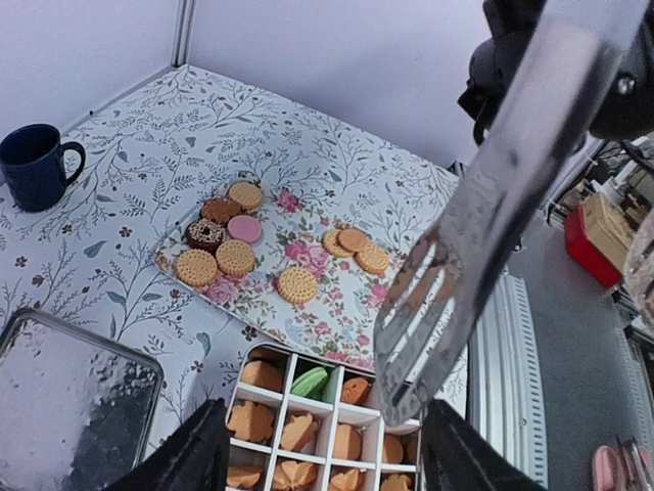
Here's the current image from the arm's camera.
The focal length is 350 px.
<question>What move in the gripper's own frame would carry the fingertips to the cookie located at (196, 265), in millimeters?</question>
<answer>144 left, then 98 down, then 262 forward</answer>
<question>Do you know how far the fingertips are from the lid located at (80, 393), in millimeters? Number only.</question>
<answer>290</answer>
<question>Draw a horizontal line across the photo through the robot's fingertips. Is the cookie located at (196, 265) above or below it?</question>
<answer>Above.</answer>
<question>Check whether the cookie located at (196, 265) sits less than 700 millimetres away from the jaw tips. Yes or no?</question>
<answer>Yes.</answer>
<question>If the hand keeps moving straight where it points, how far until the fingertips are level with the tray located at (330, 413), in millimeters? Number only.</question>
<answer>128</answer>
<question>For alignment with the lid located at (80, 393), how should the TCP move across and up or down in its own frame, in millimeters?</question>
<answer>228 left, then 148 down</answer>
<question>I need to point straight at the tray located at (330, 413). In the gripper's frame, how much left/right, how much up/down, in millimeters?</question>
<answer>5 right, then 173 down</answer>
